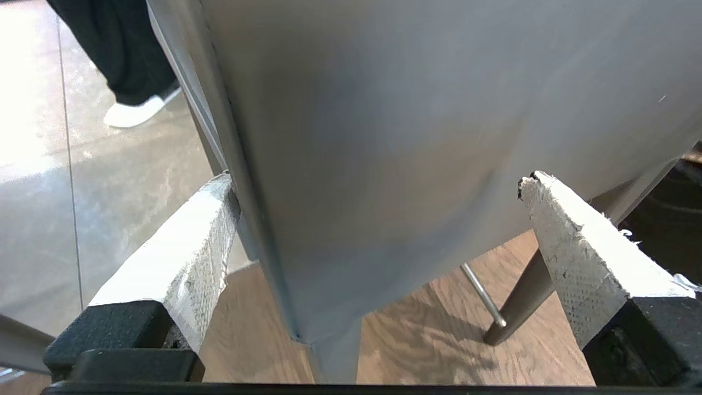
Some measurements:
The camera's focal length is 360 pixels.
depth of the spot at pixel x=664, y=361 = 0.064 metres.
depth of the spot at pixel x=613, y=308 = 0.077 metres.
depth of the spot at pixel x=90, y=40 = 0.979 metres.
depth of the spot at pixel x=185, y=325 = 0.081 metres.
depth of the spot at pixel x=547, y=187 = 0.110 metres.
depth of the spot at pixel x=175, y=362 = 0.062 metres.
